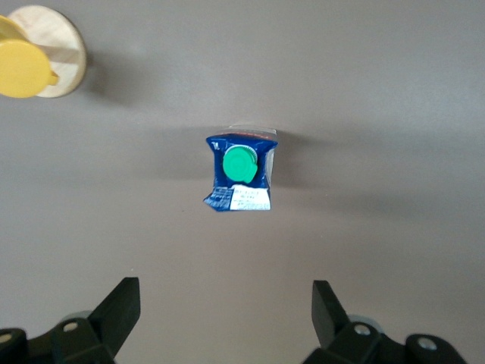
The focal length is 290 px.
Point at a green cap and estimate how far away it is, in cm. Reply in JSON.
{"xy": [239, 162], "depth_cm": 26.9}
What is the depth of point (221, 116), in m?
0.460
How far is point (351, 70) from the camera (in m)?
0.431
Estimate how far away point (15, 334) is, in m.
0.099
